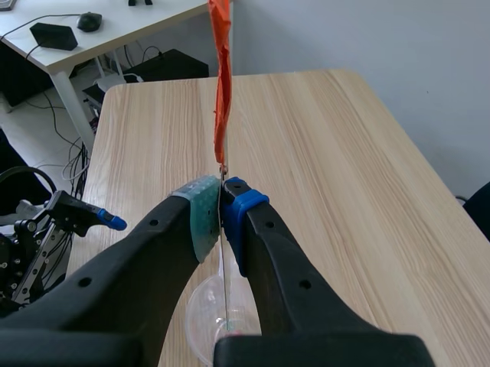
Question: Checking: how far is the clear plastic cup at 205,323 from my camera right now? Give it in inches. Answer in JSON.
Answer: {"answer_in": 14}

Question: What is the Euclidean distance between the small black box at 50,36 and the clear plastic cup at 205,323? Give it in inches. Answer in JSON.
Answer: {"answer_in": 32}

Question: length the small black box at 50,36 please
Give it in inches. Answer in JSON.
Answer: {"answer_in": 4}

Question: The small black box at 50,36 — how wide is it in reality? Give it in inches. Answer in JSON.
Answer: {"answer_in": 2}

